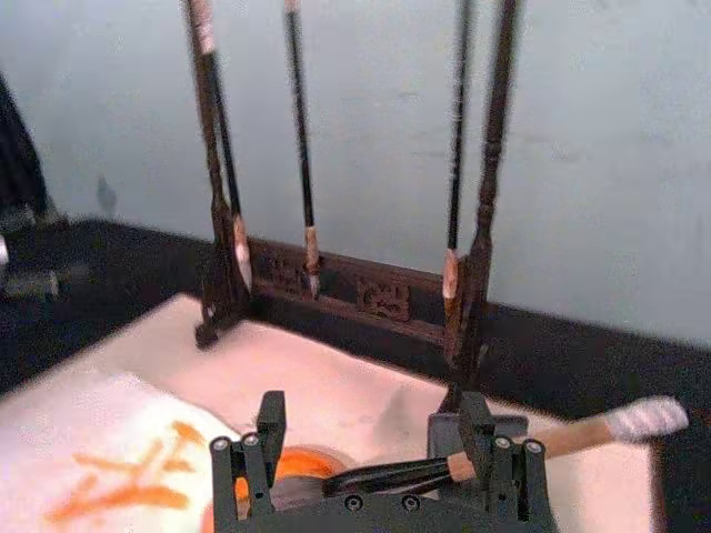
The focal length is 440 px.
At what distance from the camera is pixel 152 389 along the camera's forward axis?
0.39 m

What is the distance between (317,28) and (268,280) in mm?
277

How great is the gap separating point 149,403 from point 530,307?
1.283 ft

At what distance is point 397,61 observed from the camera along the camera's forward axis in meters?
0.44

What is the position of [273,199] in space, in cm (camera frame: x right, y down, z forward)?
(-11.0, -9.4, 60.8)

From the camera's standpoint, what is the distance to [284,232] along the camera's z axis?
0.62 metres

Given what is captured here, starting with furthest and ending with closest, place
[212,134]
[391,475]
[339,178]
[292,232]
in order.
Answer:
[292,232], [339,178], [212,134], [391,475]

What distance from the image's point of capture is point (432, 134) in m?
0.46

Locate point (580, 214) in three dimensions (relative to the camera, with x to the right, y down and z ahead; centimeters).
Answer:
(21.8, -5.0, 41.6)

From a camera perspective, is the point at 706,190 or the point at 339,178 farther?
the point at 339,178

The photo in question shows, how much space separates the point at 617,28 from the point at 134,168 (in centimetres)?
70.4

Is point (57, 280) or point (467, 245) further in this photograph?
point (467, 245)

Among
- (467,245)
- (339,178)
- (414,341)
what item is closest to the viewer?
(414,341)

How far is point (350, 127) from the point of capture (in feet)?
1.64

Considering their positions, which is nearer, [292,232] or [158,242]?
[292,232]

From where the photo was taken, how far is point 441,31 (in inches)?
16.10

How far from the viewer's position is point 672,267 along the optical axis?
396mm

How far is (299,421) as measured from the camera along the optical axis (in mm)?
351

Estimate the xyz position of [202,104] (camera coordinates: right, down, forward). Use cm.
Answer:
(-13.1, -14.1, 37.8)

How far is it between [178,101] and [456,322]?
52.2 centimetres

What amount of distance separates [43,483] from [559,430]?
1.121 feet

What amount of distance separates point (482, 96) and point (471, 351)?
0.802 ft

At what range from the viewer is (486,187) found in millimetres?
281
